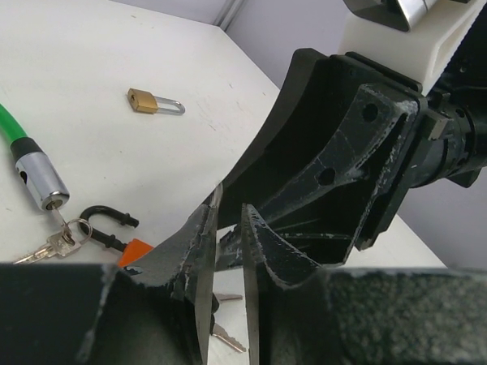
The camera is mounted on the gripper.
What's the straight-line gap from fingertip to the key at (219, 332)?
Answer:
13.6 cm
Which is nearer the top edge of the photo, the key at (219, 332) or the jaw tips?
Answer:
the jaw tips
